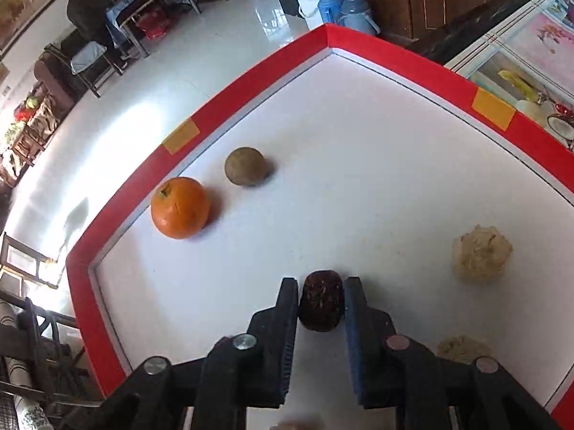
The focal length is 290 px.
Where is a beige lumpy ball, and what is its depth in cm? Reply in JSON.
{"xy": [482, 253], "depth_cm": 10.4}
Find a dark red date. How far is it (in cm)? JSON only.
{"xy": [322, 303], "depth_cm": 11.4}
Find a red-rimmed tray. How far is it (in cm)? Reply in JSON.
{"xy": [417, 62], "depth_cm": 14.6}
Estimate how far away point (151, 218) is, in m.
0.17
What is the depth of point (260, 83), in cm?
18.3
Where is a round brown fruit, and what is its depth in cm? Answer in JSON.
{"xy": [246, 166], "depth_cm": 15.0}
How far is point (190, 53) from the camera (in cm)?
205.5
